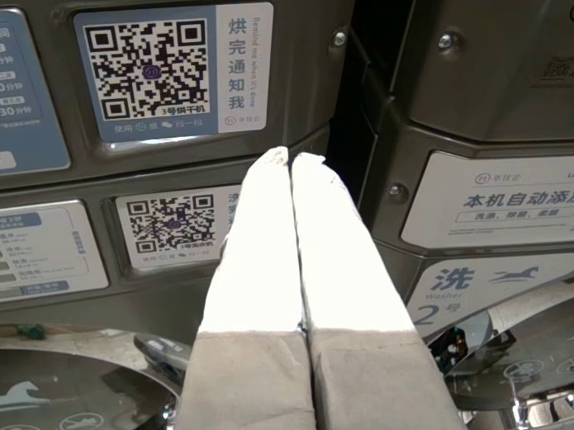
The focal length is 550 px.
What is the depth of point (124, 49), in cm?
28.0
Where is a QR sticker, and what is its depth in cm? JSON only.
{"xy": [149, 57], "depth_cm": 28.6}
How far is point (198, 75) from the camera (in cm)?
29.9
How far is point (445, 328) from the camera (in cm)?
58.3
